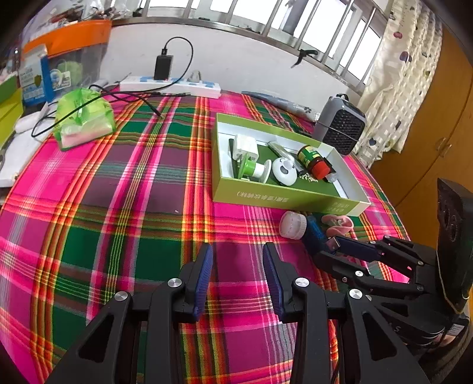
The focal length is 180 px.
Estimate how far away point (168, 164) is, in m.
0.204
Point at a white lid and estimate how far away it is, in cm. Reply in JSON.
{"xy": [293, 224], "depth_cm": 17.1}
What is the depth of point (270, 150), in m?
0.289
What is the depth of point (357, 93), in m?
0.645
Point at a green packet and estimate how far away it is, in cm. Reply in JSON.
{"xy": [91, 123], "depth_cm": 16.8}
